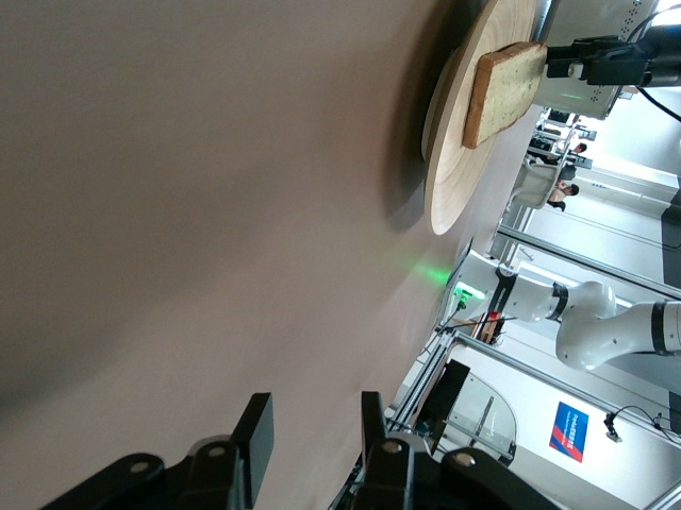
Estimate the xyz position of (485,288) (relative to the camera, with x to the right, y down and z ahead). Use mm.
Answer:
(362, 74, 1050)

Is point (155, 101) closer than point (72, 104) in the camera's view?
No

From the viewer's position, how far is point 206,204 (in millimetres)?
201

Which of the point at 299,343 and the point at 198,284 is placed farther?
the point at 299,343

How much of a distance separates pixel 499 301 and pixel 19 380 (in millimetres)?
1031

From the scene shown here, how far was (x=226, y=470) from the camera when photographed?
0.11 m

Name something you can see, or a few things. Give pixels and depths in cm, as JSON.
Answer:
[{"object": "plate", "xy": [451, 185], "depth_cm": 52.1}, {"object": "bread", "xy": [499, 81], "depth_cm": 43.6}]

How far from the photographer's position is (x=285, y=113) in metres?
0.23

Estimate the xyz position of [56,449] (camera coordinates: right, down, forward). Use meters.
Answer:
(-0.124, 0.082, 0.176)

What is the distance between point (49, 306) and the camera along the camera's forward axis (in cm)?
14.9

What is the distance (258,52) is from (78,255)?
0.12m

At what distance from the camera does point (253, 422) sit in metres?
0.14

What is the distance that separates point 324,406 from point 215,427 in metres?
0.23

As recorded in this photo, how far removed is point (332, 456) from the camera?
2.150 ft

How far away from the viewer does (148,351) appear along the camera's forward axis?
0.20 m

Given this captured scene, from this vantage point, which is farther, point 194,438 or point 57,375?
point 194,438

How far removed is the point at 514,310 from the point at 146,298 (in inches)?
39.38

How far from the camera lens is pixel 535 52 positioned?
0.48 metres
